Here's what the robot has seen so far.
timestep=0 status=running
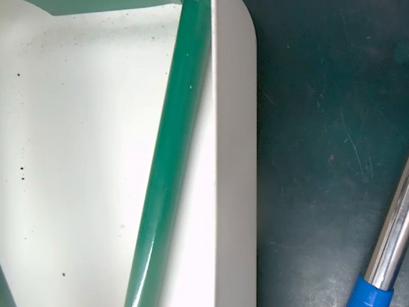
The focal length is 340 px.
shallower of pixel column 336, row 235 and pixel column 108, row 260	pixel column 336, row 235
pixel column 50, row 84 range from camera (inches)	14
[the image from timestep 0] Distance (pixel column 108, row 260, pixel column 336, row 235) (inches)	7
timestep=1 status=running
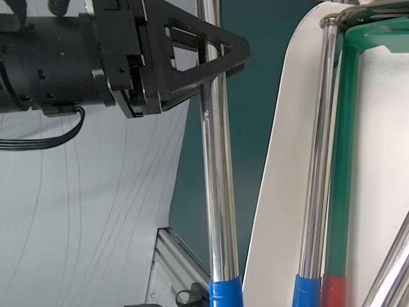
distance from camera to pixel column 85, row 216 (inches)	29
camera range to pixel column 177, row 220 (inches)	29
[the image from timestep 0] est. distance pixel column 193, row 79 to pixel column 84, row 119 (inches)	4
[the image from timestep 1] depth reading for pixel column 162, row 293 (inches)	29
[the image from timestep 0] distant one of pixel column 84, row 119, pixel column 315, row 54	pixel column 84, row 119
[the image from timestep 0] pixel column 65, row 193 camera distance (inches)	13
